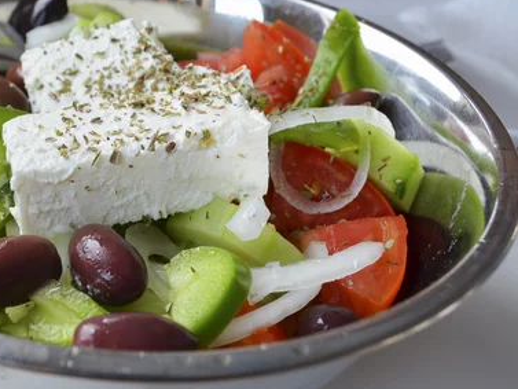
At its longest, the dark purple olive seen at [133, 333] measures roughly 0.025 m.
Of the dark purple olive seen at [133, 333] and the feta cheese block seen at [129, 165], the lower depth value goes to the dark purple olive.
